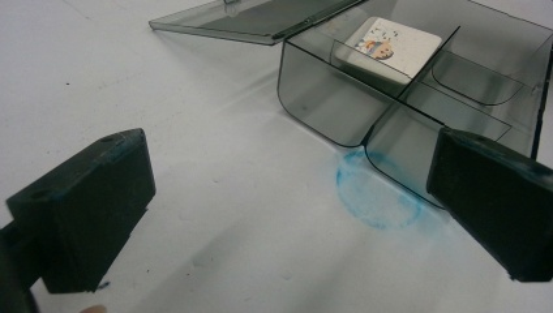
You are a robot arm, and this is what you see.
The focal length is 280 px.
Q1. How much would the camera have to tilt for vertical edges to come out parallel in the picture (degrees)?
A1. 49°

